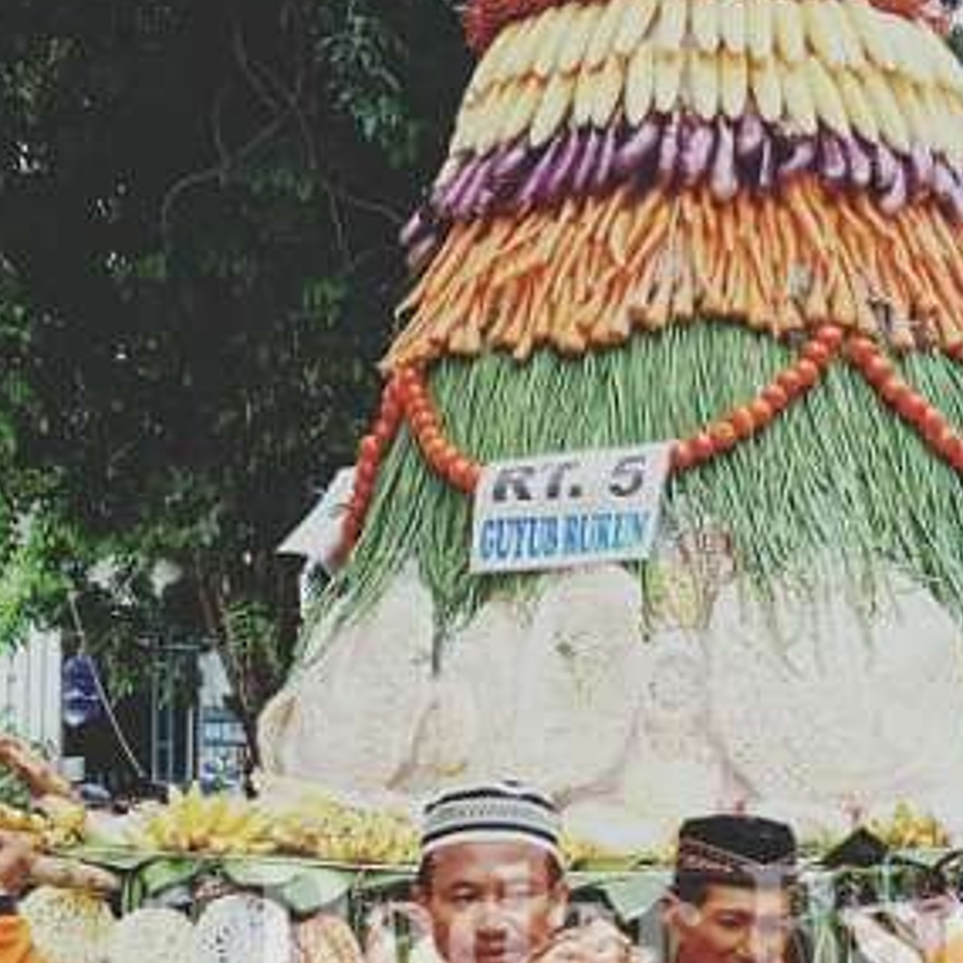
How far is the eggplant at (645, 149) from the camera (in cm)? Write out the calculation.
Endpoints: (647, 118), (647, 188)
True size ≈ 18.2 cm
Size in pixels = 188 - 118 = 70 px
Focal length ≈ 2420 px
Depth = focal length * true size / size in pixels = 2420 * 18.2 / 70 = 629.2 cm
